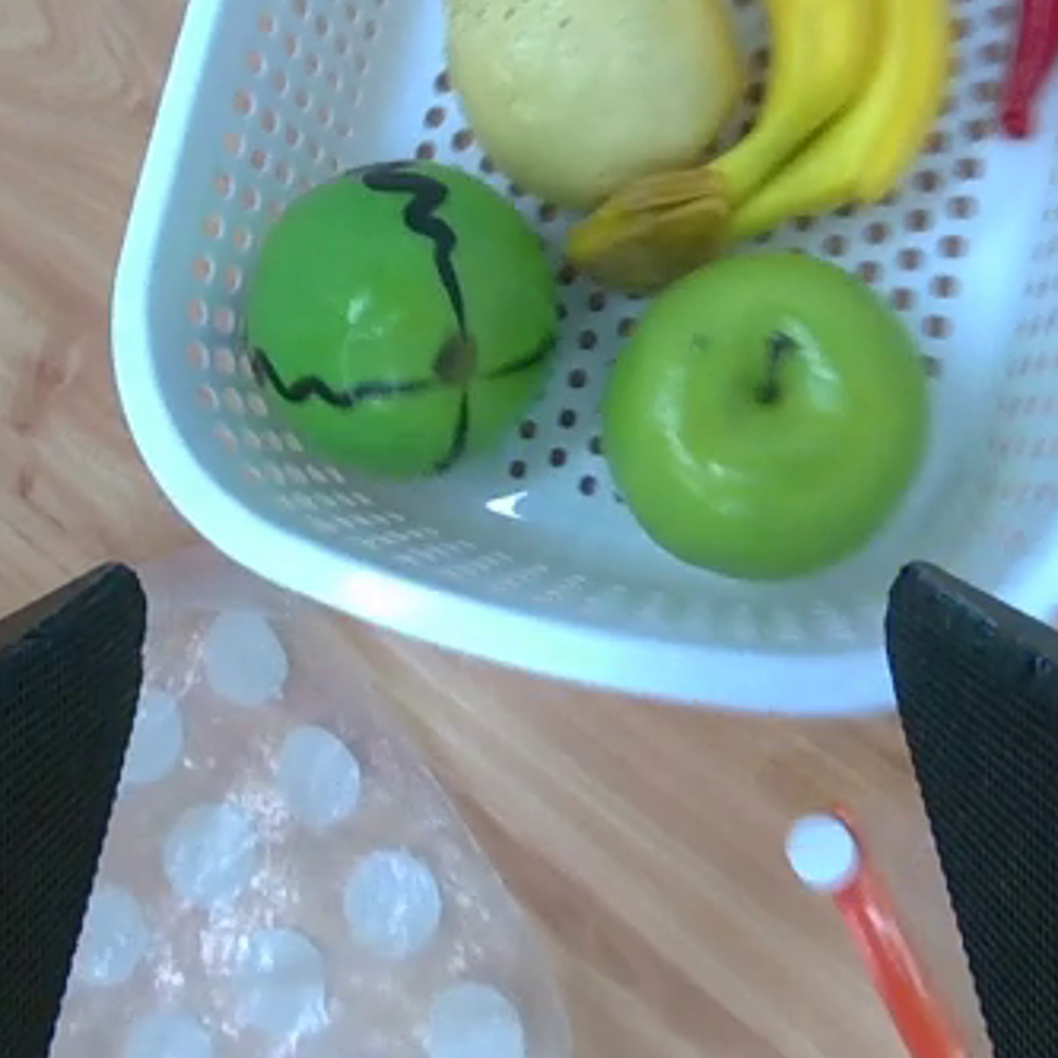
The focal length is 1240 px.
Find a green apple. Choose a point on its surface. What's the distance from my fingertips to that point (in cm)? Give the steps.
Where the fingertips would meet: at (517, 601), depth: about 14.9 cm
Green apple: at (770, 392), depth: about 28.4 cm
Ahead = object depth - fingertip depth = 28.4 - 14.9 = 13.5 cm
Right of the fingertips: about 5.7 cm
Down from the fingertips: about -3.0 cm
Straight-line distance = sqrt(ahead^2 + right^2 + down^2) = sqrt(13.5^2 + 5.7^2 + (-3.0)^2) = 15.0 cm
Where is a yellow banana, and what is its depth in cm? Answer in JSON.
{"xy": [853, 160], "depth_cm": 31.1}
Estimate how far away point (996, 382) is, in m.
0.33
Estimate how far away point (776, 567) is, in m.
0.29
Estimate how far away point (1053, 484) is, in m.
0.27
